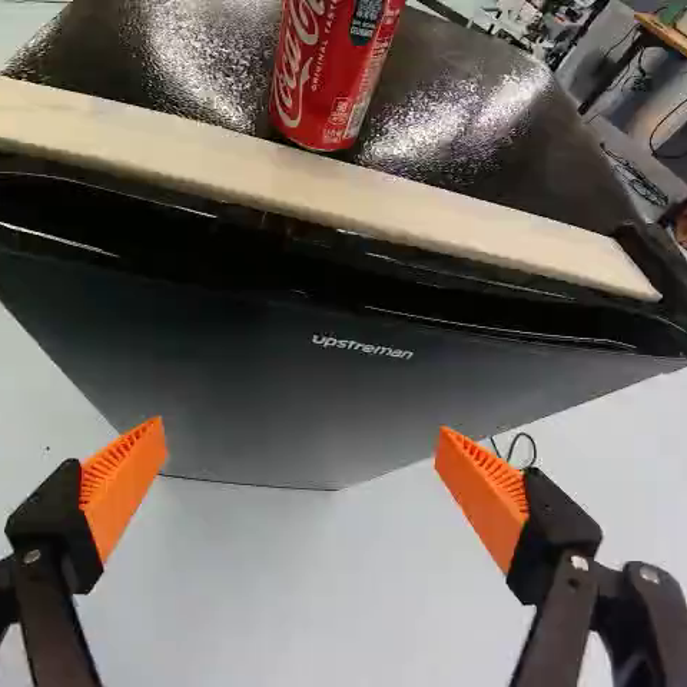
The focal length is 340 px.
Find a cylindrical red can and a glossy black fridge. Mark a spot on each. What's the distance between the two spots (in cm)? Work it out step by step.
Cylindrical red can: at (329, 72), depth ≈ 17.0 cm
Glossy black fridge: at (248, 374), depth ≈ 27.9 cm
Gap in the image plane ≈ 16.7 cm
Depth gap = 27.9 − 17.0 = 10.9 cm
Distance = √(gap in the image plane² + depth gap²) = √(16.7² + 10.9²) = 19.9 cm
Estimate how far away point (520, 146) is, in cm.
28.5
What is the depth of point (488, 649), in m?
0.84
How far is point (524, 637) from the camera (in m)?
0.87
